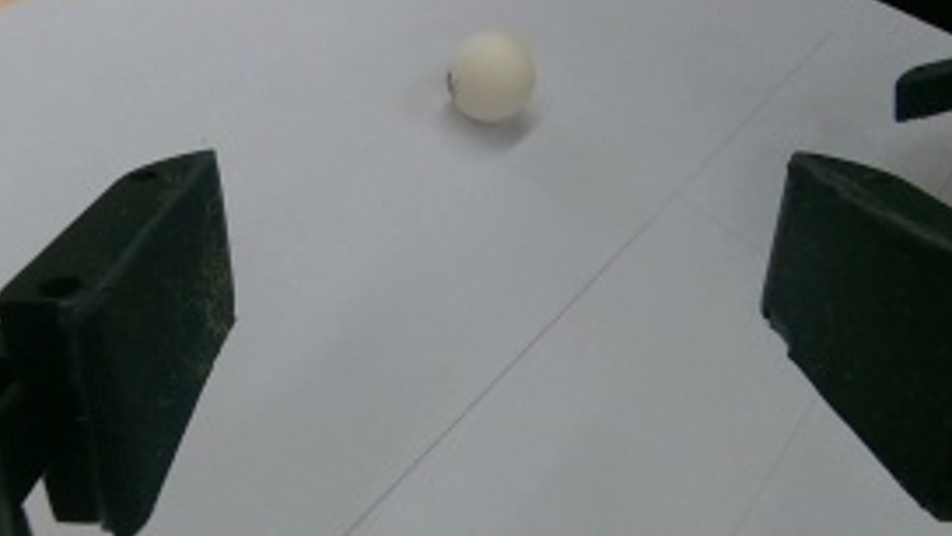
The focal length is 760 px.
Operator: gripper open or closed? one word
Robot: Open
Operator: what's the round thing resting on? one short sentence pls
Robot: It's resting on a pale, flat surface with thin lines on it.
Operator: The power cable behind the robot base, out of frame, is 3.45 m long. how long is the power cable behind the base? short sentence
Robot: The power cable is 3.45 m long.
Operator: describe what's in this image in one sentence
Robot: Two dark gripper jaws are spread apart over a pale grey surface with thin lines, with a small off-white ball farther back.
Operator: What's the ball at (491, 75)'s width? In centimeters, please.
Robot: 3.8
